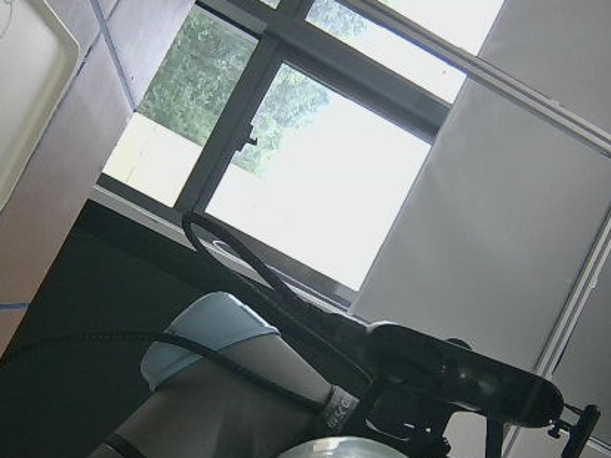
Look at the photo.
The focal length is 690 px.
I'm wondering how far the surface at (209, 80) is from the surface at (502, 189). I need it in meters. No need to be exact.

1.2 m

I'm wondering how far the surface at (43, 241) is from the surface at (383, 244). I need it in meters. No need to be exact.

1.6 m

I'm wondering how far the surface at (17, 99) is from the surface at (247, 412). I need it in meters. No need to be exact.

0.5 m

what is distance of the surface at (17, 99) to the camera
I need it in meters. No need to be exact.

Looks like 0.7 m.

